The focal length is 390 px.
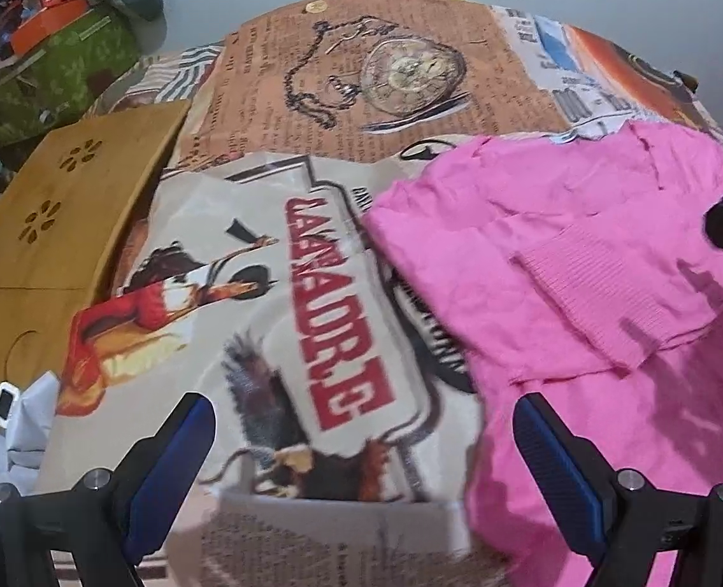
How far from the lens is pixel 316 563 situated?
0.142 m

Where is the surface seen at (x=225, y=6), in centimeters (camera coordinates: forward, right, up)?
(102.8, -47.0, 99.1)

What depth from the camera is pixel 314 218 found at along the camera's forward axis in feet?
1.083

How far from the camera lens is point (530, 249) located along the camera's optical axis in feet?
0.682

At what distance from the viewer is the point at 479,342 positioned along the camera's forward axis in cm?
17.9

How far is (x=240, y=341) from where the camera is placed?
20.3cm

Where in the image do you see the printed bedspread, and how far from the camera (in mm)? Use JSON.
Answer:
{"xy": [297, 295], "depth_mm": 223}

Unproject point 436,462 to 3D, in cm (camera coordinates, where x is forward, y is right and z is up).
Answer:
(15.6, 3.2, -7.3)

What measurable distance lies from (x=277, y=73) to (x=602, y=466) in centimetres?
50.6

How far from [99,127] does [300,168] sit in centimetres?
41.8

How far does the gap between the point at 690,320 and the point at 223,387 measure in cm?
26.3

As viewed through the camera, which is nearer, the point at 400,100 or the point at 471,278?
the point at 471,278

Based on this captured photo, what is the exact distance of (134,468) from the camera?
0.070 m

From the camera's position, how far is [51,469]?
164 millimetres

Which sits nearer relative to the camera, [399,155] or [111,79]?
[399,155]

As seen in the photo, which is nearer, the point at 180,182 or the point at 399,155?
the point at 180,182

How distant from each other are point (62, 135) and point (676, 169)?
85.0 cm

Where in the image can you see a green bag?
(56, 65)

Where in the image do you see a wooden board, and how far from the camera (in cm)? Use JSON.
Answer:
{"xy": [42, 236], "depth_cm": 36.3}

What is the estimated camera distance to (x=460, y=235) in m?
0.238
